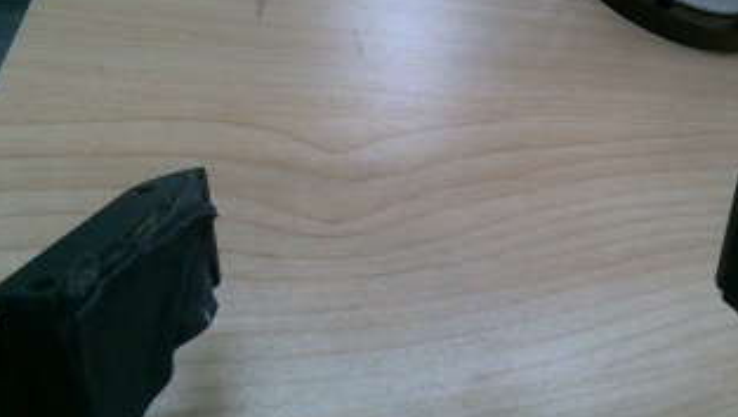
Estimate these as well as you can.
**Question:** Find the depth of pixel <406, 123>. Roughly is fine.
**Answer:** The image puts pixel <406, 123> at a depth of 165 millimetres.

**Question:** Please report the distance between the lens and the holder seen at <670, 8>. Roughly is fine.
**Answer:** The camera sees the holder seen at <670, 8> at a depth of 223 millimetres.

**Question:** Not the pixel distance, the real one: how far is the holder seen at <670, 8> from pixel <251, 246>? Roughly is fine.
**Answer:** The distance from the holder seen at <670, 8> to pixel <251, 246> is 220 millimetres.

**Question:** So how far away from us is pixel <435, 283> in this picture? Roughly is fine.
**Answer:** From where the picture was taken, pixel <435, 283> is about 131 millimetres away.

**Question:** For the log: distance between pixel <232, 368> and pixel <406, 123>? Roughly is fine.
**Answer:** The distance separating pixel <232, 368> and pixel <406, 123> is roughly 91 millimetres.

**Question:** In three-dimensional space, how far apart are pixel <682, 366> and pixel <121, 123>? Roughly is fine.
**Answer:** The distance separating pixel <682, 366> and pixel <121, 123> is roughly 164 millimetres.

